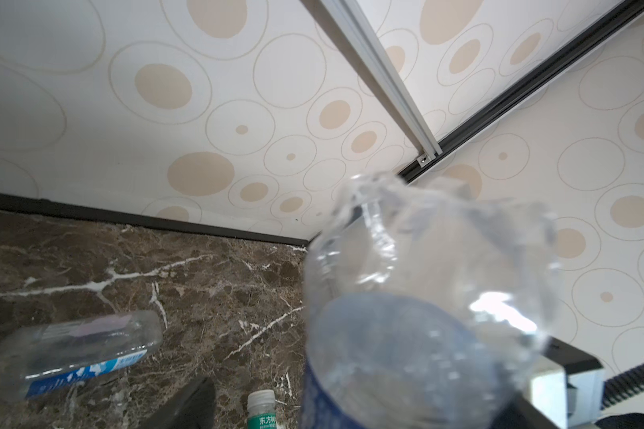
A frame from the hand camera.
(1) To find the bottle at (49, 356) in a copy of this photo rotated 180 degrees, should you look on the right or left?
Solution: Right.
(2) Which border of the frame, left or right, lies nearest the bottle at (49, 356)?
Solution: Left.
